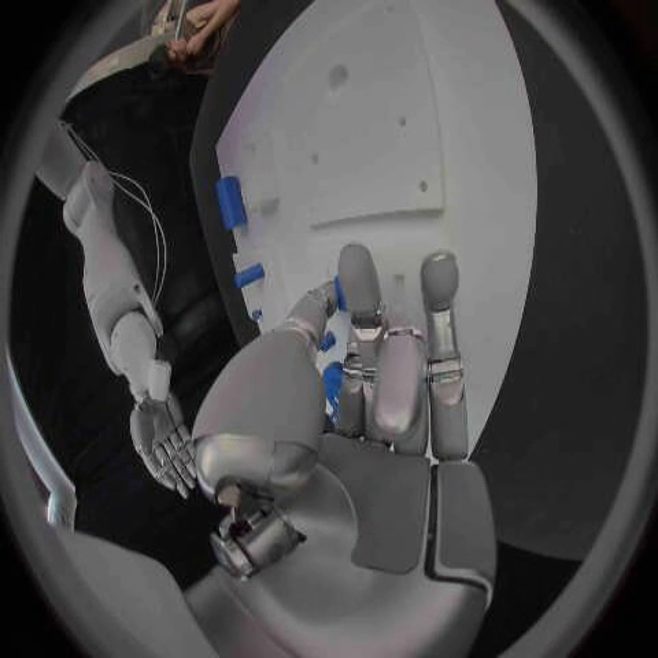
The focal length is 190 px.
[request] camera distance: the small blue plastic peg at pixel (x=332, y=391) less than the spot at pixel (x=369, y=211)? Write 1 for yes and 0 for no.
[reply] 0
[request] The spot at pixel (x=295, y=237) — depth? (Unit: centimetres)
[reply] 17.6 centimetres
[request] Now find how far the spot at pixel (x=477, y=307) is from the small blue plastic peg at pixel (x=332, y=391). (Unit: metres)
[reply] 0.156 metres
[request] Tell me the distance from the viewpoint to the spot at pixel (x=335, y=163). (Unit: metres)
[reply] 0.108 metres
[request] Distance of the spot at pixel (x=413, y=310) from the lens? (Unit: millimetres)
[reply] 113 millimetres
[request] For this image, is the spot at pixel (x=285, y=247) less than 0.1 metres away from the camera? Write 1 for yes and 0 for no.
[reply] 0
